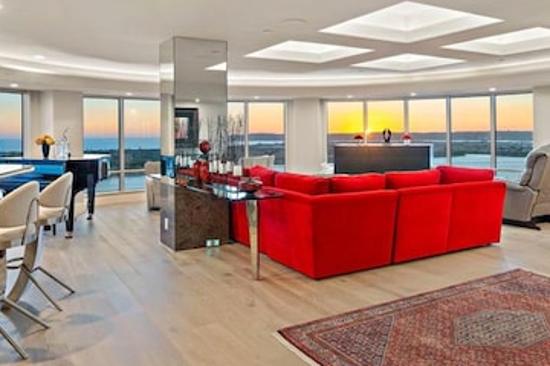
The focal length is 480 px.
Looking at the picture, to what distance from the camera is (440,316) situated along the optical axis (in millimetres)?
3612

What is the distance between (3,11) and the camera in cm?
452

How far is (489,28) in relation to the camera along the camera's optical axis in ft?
17.0

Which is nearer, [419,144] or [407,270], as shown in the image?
[407,270]

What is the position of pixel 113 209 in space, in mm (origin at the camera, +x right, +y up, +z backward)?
(-3001, -478, -9046)

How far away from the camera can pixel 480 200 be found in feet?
18.0

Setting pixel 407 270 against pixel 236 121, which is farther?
pixel 236 121

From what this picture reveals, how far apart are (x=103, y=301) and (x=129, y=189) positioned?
270 inches

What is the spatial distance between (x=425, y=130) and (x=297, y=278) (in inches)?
295

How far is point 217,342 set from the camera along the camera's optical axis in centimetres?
327

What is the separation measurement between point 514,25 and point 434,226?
93.4 inches

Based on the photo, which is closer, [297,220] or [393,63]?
[297,220]

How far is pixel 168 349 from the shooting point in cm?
317

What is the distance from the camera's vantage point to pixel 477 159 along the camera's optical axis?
404 inches

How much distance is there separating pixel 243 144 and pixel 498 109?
18.5ft

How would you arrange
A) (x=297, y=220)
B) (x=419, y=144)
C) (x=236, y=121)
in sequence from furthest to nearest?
1. (x=419, y=144)
2. (x=236, y=121)
3. (x=297, y=220)

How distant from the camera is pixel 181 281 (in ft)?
15.0

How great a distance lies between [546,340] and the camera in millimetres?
3176

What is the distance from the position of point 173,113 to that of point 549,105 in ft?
22.0

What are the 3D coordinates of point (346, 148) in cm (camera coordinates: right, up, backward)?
(152, 75, -1008)

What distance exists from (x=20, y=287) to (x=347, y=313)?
8.36 feet

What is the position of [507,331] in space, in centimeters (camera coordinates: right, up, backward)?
(161, -102, -334)

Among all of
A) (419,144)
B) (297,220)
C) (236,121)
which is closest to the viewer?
(297,220)
